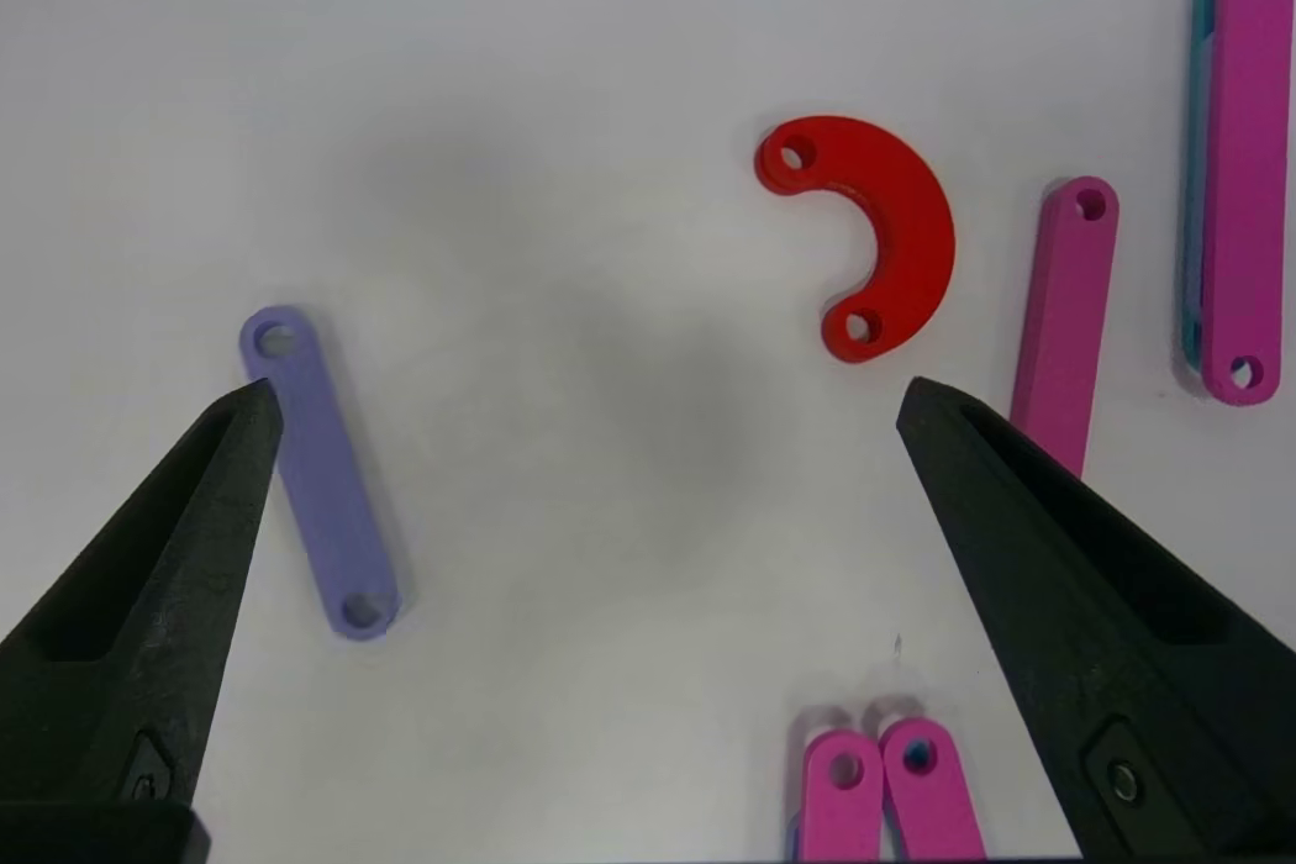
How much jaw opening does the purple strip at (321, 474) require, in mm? ~19mm
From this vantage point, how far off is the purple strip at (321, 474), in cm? ~20.1cm
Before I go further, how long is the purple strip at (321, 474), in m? ~0.088m
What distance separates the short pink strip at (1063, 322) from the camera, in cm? ~21.8cm
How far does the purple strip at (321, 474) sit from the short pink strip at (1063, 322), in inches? ~8.1in
